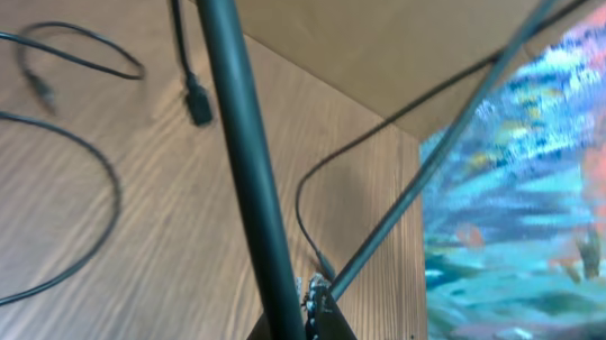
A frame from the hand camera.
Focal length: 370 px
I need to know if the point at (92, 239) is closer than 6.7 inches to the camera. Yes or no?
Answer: no
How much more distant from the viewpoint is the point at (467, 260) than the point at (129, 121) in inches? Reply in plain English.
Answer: 24.3 inches more distance.
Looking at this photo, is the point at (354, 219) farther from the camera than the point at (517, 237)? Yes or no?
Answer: no
